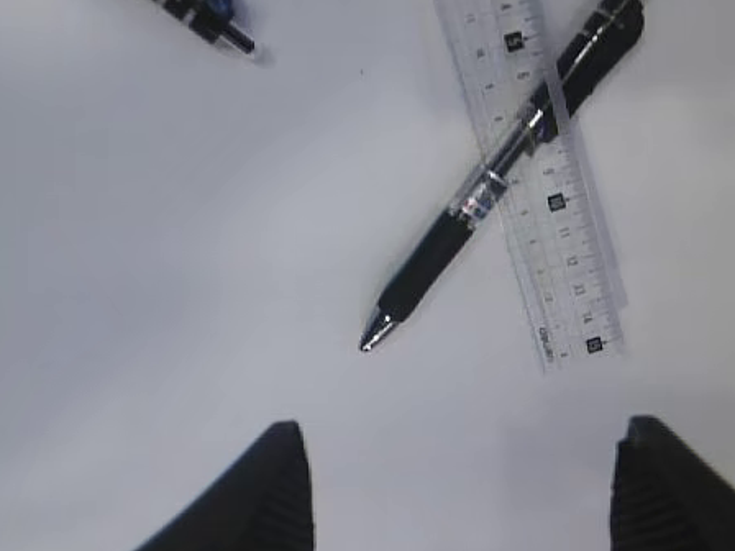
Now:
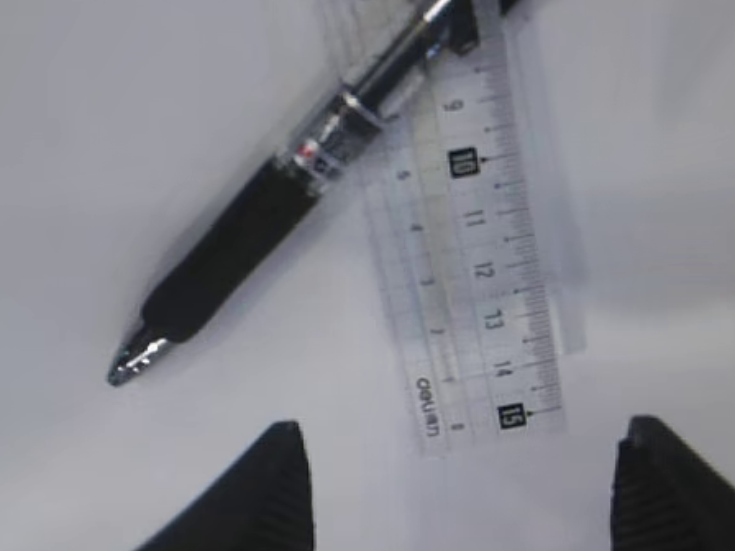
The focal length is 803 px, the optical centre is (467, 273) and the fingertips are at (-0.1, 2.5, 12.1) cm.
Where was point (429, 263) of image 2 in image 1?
[541, 260]
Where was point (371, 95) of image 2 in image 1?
[501, 170]
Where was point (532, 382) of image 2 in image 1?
[604, 324]
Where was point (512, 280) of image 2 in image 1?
[588, 265]
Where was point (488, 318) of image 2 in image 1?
[576, 289]
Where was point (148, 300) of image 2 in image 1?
[381, 296]
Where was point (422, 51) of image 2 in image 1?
[528, 143]
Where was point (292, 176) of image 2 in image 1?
[461, 219]
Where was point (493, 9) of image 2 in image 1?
[565, 117]
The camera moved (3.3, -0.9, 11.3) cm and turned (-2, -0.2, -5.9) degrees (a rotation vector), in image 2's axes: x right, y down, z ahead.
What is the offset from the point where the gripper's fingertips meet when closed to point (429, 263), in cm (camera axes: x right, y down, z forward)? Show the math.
Same point in image 1: (541, 260)
Lens distortion: small
With the camera's turn undone = (541, 260) rotated by (2, 0.2, 5.9) degrees = (546, 240)
Parallax in x = 546 - 429 = 117 px
Pixels from centre = 546 - 467 = 79 px
Depth = (focal length · move right - pixels from centre · move ahead) / parallax = (803 · 3.3 - 79 · 11.3) / 117 = (2649.9 - 892.7) / 117 = 1757.2 / 117 = 15.0 cm
Right of the camera = (x - centre x) · depth / focal length = (429 - 467) · 15.0 / 803 = -0.7 cm
Down from the camera = (y - centre y) · depth / focal length = (263 - 273) · 15.0 / 803 = -0.2 cm
Offset = (right, down, depth) - fingertips = (-0.7, -0.2, 15.0) - (-0.1, 2.5, 12.1) = (-0.6, -2.7, 2.9) cm
Between the fingers? no
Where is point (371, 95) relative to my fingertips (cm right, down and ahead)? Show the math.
Same point in image 1: (501, 170)
Lens distortion: small
With the camera's turn undone = (501, 170) rotated by (2, 0.2, 5.9) degrees = (516, 146)
Parallax in x = 516 - 371 = 145 px
Pixels from centre = 516 - 467 = 49 px
Depth = (focal length · move right - pixels from centre · move ahead) / parallax = (803 · 3.3 - 49 · 11.3) / 145 = (2649.9 - 553.7) / 145 = 2096.2 / 145 = 14.5 cm
Right of the camera = (x - centre x) · depth / focal length = (371 - 467) · 14.5 / 803 = -1.7 cm
Down from the camera = (y - centre y) · depth / focal length = (95 - 273) · 14.5 / 803 = -3.2 cm
Offset = (right, down, depth) - fingertips = (-1.7, -3.2, 14.5) - (-0.1, 2.5, 12.1) = (-1.6, -5.7, 2.4) cm
Between the fingers? no
